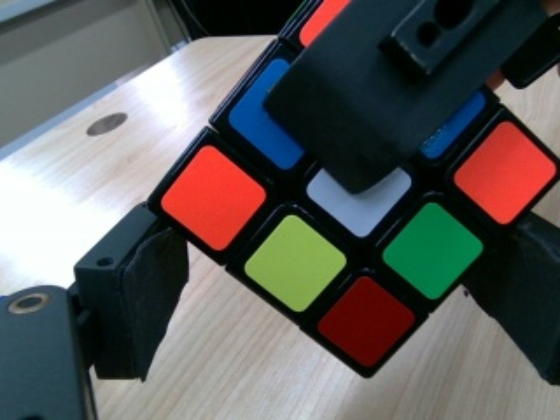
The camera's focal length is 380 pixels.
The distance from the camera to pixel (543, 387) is 14 cm.
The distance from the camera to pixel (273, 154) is 7 cm.
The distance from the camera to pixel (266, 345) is 18 cm.
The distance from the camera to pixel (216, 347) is 19 cm.
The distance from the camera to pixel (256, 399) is 16 cm.
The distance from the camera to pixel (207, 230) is 8 cm.
